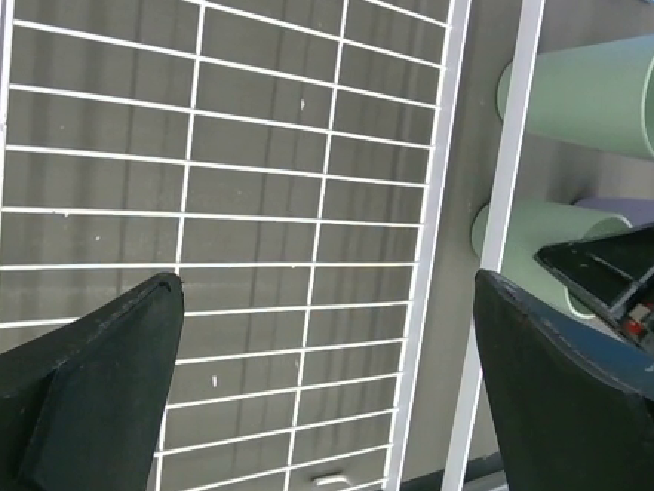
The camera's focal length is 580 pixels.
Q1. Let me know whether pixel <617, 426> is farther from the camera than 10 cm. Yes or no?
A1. no

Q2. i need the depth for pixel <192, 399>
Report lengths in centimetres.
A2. about 37.0 cm

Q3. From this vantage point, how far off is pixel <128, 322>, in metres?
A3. about 0.112 m

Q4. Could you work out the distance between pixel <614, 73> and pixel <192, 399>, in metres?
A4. about 0.347 m

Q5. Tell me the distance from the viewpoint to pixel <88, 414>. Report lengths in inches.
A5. about 3.7 in

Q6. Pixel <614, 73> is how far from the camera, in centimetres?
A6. about 37.7 cm

